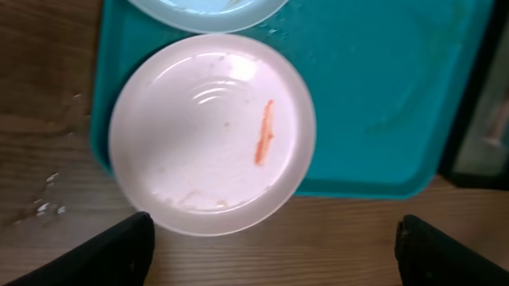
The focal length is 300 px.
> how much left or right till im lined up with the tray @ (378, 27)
right 4.5 inches
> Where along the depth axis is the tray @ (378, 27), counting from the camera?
12.9 inches
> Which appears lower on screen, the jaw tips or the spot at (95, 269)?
the spot at (95, 269)
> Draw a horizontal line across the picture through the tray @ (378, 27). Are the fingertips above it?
no
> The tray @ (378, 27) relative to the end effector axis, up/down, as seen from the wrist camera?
up 1.0 inches
